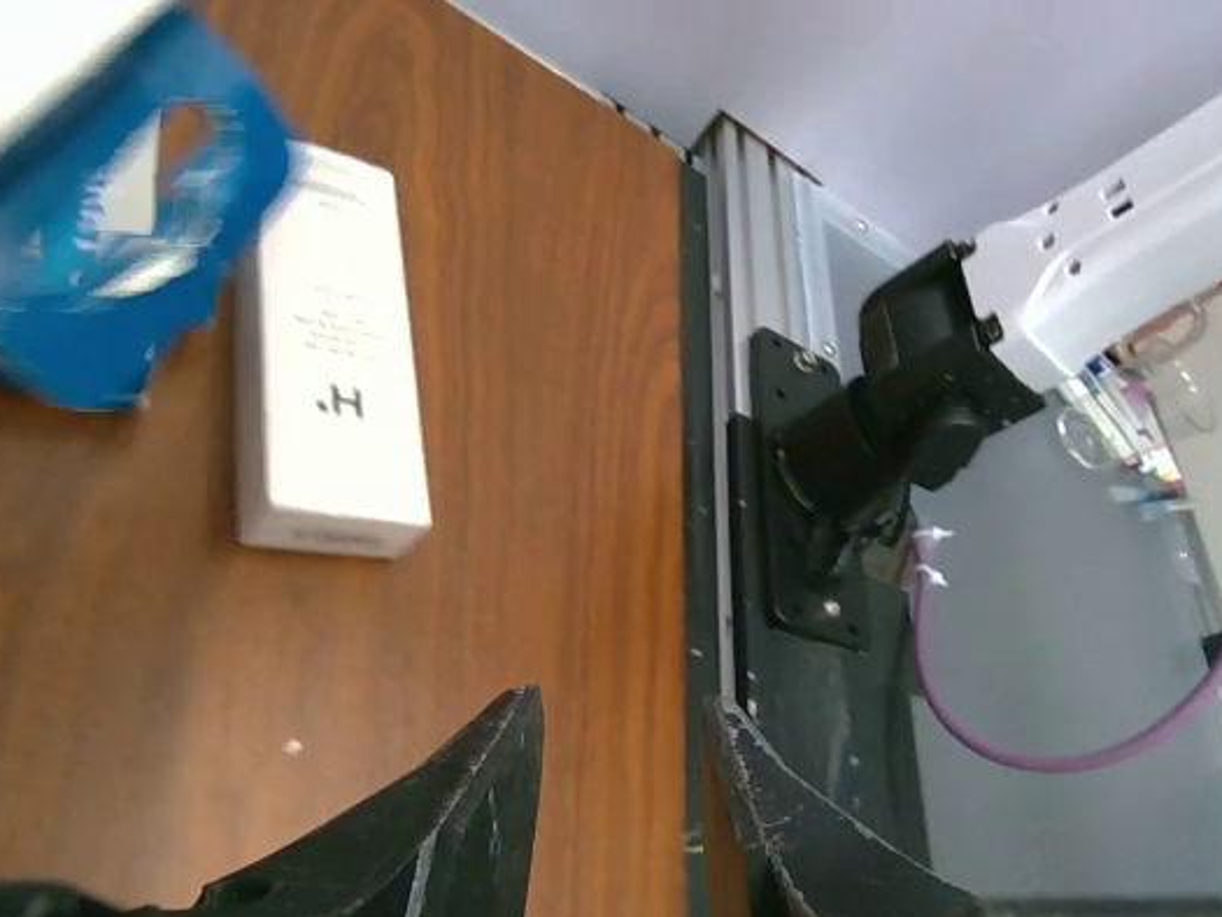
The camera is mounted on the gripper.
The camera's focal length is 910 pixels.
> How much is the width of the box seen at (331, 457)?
Around 6.0 centimeters, I'd say.
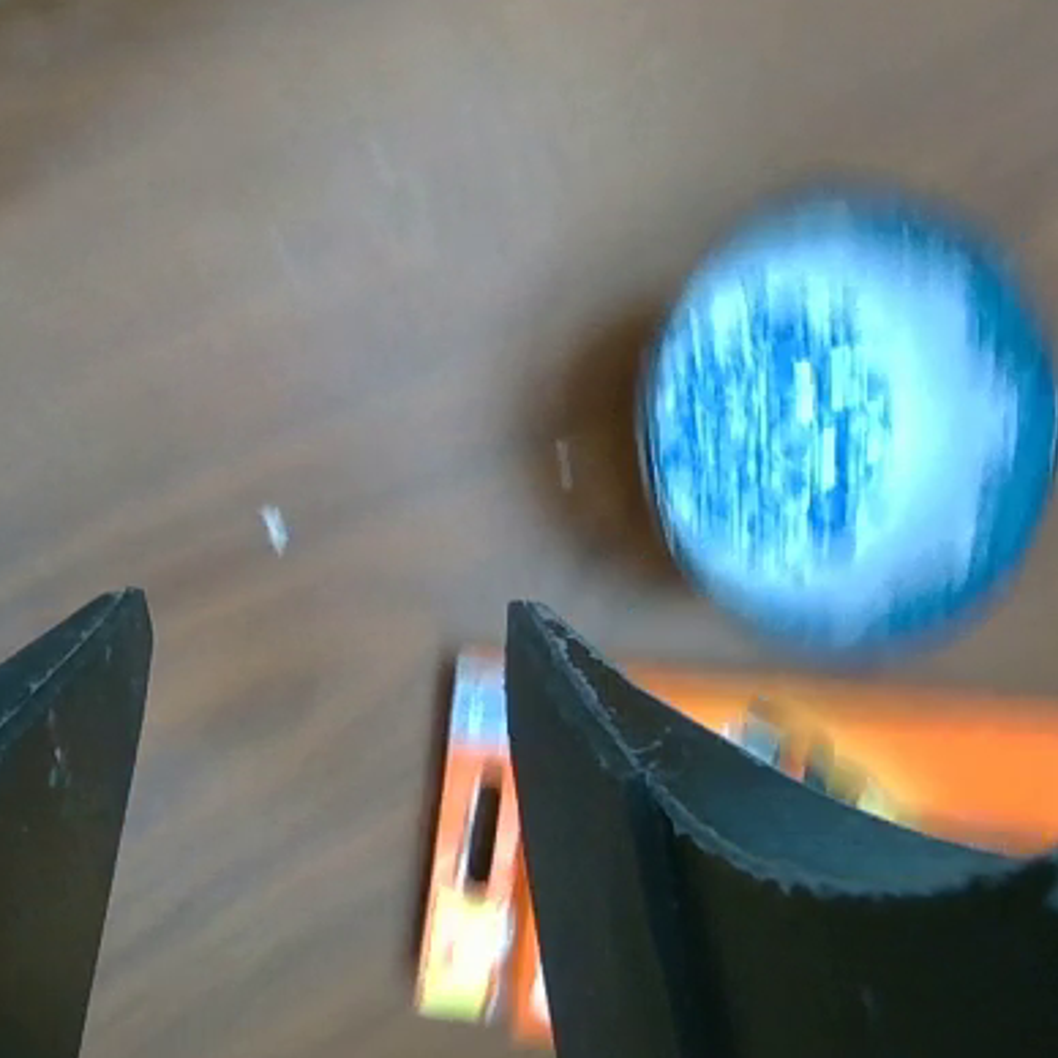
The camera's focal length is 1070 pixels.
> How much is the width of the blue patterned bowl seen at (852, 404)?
Around 11.2 centimeters, I'd say.
